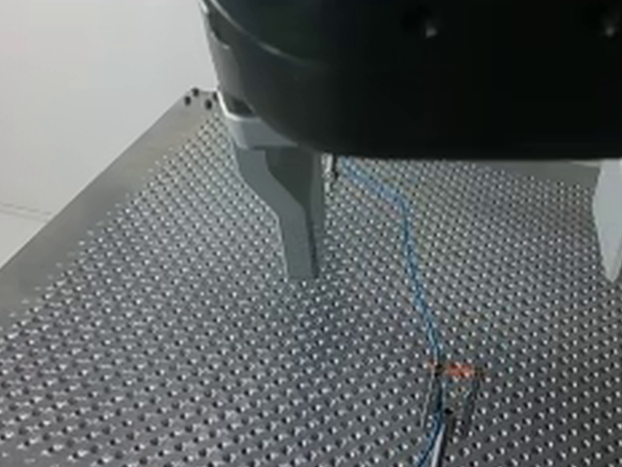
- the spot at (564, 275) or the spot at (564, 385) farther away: spot at (564, 275)
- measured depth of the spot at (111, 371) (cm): 73
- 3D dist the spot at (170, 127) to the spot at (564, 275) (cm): 55
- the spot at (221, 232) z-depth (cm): 91
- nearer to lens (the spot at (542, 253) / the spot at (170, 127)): spot at (542, 253)
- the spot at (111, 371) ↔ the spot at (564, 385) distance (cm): 40
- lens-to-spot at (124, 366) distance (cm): 73
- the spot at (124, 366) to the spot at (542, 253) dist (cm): 47
